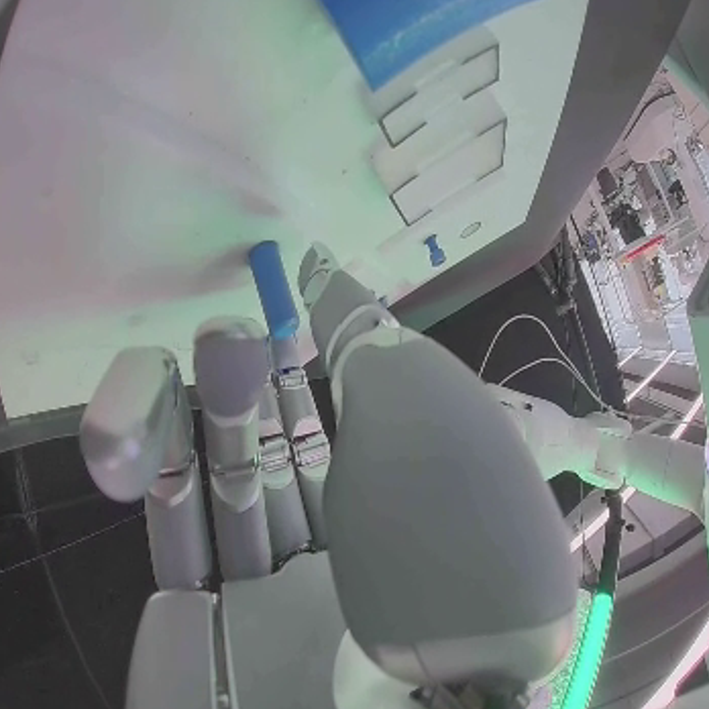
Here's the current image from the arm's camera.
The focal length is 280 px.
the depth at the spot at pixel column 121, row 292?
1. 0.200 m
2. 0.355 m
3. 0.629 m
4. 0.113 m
4
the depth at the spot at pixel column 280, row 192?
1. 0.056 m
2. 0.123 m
2
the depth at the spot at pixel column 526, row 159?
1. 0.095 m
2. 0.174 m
2
